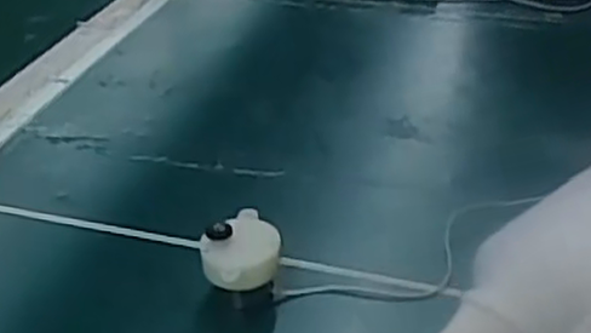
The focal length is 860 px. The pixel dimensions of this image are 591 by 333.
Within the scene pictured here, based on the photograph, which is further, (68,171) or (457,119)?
(457,119)

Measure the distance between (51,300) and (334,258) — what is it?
0.399 ft

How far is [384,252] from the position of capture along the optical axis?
0.384m

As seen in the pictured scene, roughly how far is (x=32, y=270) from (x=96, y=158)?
8.6cm

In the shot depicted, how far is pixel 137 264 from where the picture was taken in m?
0.377

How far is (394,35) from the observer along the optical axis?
59.9cm

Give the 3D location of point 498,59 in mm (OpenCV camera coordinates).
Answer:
(129, -68, 554)

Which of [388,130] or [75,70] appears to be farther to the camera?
[75,70]

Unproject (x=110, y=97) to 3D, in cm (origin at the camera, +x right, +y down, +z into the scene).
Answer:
(-10.8, -4.0, 50.0)

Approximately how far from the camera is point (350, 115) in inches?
19.49

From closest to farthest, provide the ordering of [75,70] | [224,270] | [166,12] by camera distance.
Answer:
[224,270], [75,70], [166,12]

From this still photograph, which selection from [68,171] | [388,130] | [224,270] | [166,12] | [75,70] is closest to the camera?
[224,270]

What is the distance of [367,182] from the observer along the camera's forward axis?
43.5 cm

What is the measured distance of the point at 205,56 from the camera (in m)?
0.554

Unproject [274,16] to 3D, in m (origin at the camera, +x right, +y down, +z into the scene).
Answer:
(-0.015, -0.109, 0.623)

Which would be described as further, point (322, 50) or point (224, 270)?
point (322, 50)

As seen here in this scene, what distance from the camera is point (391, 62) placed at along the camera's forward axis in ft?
1.821

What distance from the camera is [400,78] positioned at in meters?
0.531

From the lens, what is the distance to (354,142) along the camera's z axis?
0.470 metres

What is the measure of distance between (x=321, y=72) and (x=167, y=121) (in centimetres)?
11.9

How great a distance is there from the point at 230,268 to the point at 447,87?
0.756ft

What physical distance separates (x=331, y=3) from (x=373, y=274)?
317 millimetres

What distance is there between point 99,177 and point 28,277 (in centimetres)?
7.6
